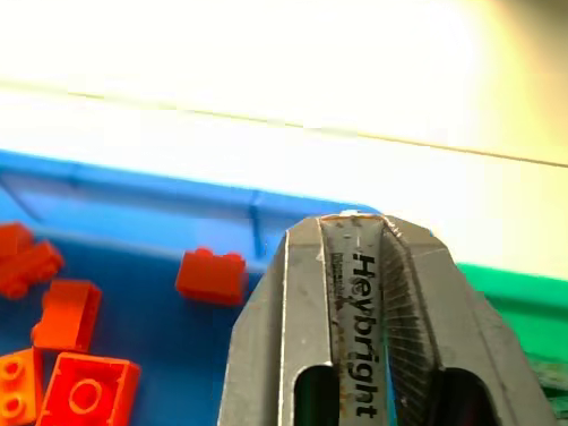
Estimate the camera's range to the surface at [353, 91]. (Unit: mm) 284 mm
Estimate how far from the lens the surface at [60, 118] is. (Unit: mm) 261 mm
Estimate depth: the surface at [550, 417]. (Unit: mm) 56 mm
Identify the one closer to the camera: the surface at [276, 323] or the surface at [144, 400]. The surface at [276, 323]
